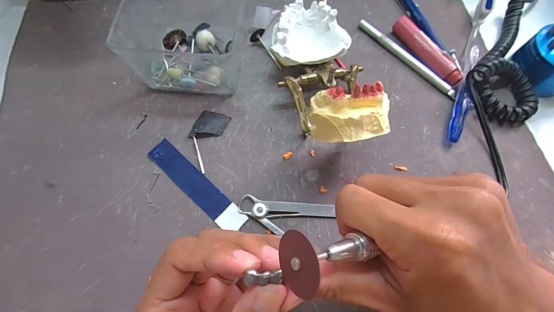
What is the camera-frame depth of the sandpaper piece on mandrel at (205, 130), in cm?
23.9
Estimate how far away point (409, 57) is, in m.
0.271
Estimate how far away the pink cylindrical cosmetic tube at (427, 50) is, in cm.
27.2
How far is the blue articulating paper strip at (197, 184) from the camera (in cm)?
22.5
